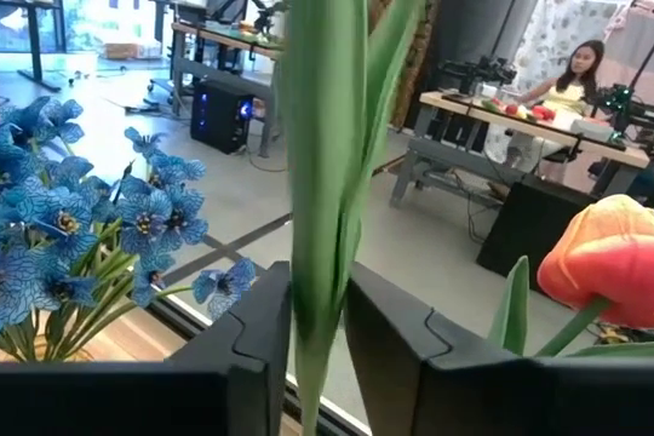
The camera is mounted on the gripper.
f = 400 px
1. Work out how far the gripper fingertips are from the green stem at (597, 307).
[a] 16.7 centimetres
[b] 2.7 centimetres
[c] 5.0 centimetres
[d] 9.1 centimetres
d
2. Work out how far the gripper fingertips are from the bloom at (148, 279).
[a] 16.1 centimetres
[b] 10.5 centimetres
a
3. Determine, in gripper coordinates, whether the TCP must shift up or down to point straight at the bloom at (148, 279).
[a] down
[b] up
a
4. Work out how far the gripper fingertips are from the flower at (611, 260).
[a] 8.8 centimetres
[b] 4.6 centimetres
a
